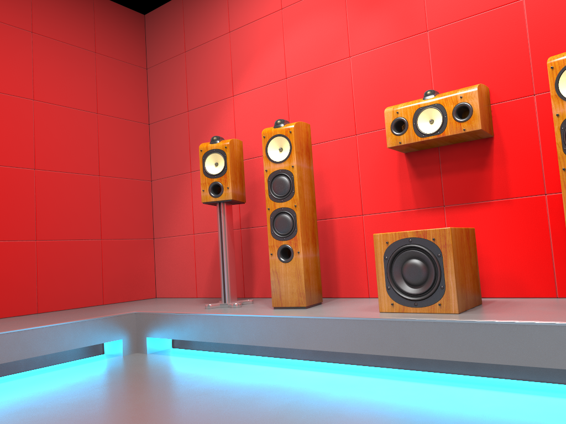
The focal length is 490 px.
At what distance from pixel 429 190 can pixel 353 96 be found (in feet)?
2.56

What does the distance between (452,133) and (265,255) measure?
155 cm

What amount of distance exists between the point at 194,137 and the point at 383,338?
8.10ft

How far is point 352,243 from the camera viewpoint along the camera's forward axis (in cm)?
302

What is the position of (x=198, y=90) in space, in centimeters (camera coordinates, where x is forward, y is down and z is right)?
(391, -97, -68)

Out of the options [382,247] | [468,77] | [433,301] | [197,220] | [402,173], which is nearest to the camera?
[433,301]

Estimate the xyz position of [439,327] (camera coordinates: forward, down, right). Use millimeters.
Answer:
(1887, 446, 603)

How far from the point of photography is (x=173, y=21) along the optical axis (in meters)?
4.12

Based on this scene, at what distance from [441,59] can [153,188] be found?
2.56m

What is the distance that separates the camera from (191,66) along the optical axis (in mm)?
3966

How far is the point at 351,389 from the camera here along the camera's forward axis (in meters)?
1.91

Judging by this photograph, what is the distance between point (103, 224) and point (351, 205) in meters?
1.99

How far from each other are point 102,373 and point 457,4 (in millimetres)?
2716

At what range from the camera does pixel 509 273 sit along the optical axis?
8.12ft

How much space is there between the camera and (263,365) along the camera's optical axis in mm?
2442

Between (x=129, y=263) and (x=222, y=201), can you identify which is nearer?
(x=222, y=201)

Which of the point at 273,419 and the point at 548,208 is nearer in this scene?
the point at 273,419

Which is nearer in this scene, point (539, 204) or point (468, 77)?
point (539, 204)

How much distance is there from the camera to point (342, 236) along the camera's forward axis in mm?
3065

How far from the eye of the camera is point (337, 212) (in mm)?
3094

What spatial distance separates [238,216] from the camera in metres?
3.60

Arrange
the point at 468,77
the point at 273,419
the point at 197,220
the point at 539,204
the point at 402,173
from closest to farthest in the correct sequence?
1. the point at 273,419
2. the point at 539,204
3. the point at 468,77
4. the point at 402,173
5. the point at 197,220

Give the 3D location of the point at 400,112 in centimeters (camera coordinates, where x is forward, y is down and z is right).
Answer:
(261, -53, 63)
